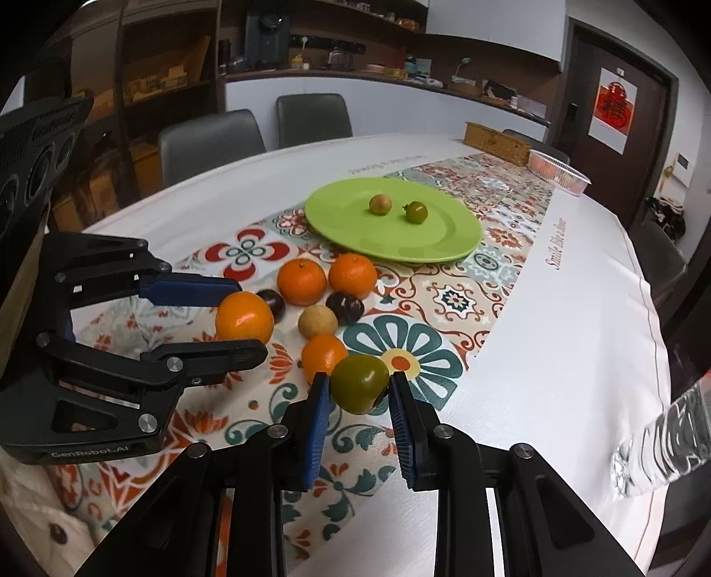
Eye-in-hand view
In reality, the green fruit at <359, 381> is 2.5 centimetres wide.
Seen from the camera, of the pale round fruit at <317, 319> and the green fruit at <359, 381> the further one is the pale round fruit.
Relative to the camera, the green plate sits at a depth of 33.0 centimetres.
